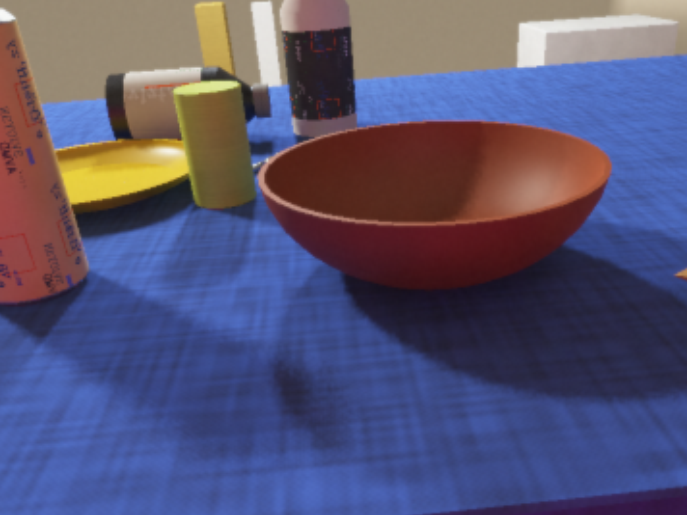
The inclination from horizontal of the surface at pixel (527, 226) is 76 degrees.
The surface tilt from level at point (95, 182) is 0 degrees.
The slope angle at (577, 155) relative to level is 75 degrees.
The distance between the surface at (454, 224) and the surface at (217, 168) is 22.5 centimeters.
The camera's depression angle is 24 degrees.
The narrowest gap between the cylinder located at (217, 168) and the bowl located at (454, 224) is 6.9 centimeters.
